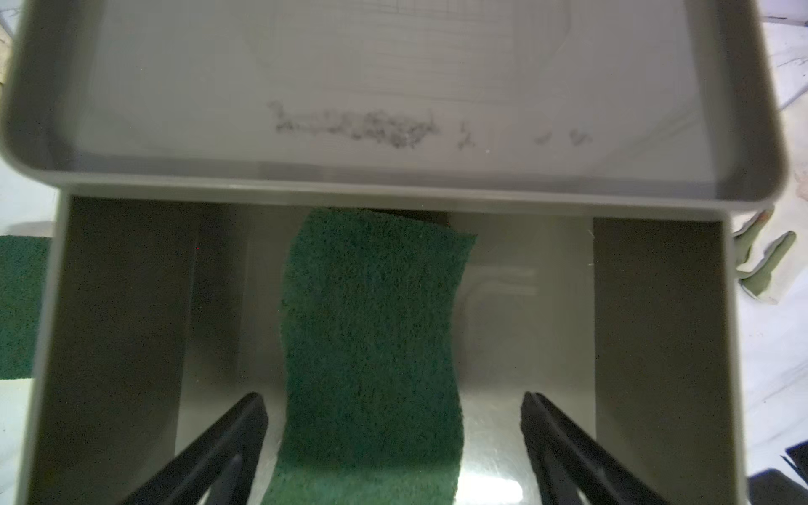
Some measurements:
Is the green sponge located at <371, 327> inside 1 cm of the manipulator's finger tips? No
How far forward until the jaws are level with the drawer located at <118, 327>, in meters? I'd say 0.009 m.
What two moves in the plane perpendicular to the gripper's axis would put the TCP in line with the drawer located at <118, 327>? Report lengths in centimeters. Go 9.1 cm to the left and 2.5 cm up.
